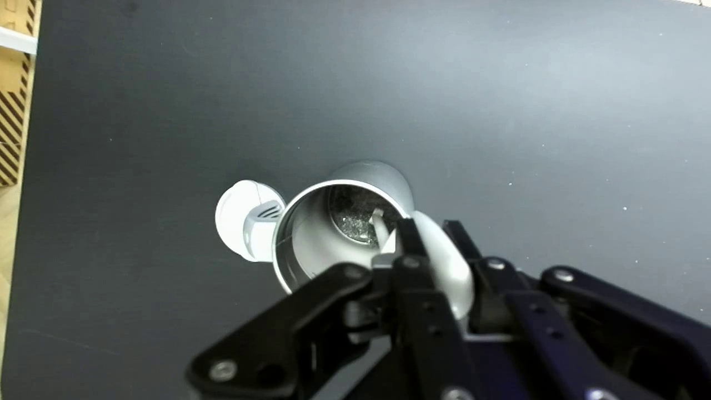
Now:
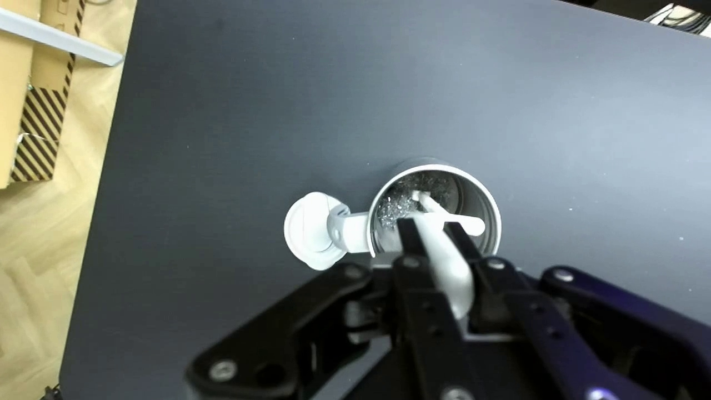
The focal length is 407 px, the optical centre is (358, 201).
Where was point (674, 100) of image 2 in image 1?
[611, 63]
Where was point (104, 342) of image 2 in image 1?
[42, 350]
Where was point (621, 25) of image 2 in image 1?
out of view
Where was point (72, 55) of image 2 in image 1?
[26, 55]
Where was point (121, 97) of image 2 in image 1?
[37, 91]
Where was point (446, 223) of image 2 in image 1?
moved
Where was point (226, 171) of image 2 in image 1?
[153, 164]
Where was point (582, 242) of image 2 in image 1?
[524, 218]
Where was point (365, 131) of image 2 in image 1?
[294, 114]
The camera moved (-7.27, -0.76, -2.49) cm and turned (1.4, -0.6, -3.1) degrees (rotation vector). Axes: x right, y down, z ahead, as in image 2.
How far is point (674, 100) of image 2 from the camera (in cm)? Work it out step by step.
Match in image 1: (611, 63)
Lens distortion: small
Without the rotation = (611, 63) rotated by (-1.4, 0.6, 3.1) degrees = (622, 87)
Shift in x = 622 - 674 = -52 px
Pixels from centre = 622 - 358 = 264 px
Depth = (focal length × move right - pixels from centre × move ahead) / shift = (407 × (-7.27) - 264 × (-2.49)) / (-52) = (-2958.89 - (-657.36)) / (-52) = -2301.53 / (-52) = 44.3 cm
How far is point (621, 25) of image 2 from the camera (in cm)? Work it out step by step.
Match in image 1: out of view, so can't triangulate
Depth by eye ≈ 44.6 cm
